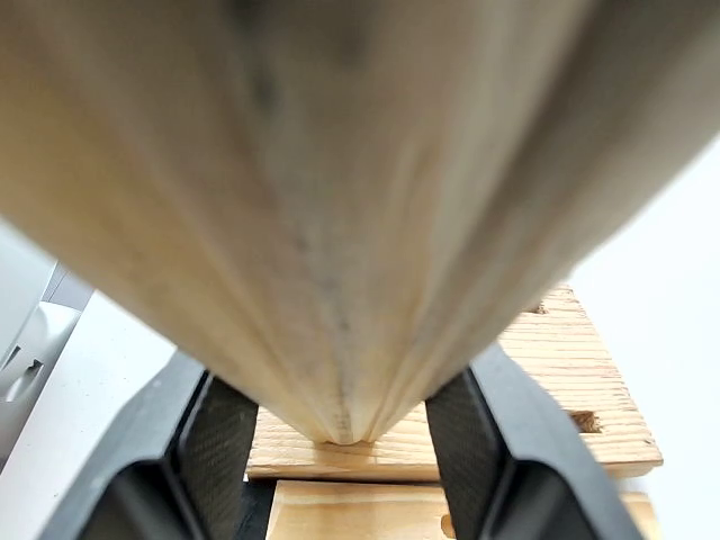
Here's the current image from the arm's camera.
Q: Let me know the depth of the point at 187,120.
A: Around 31 mm.
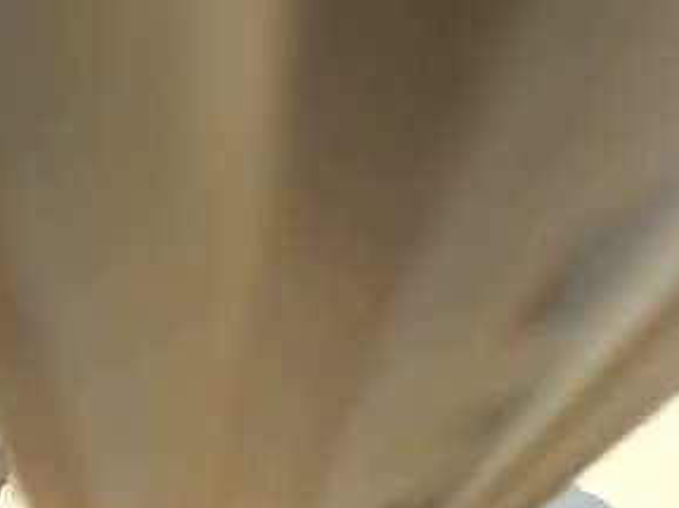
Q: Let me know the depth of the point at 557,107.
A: Around 39 mm.
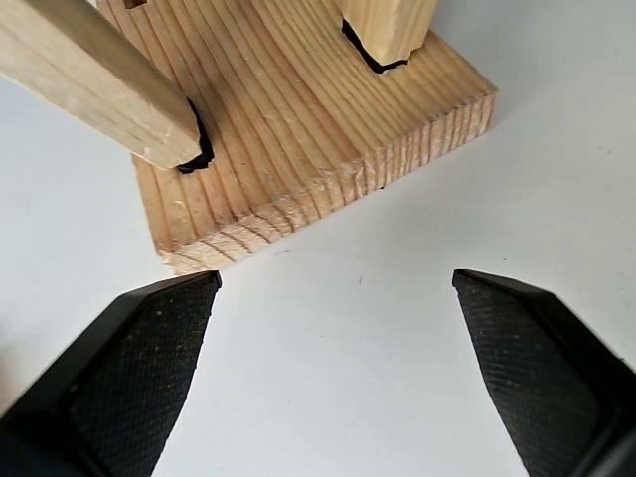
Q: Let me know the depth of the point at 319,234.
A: Around 155 mm.
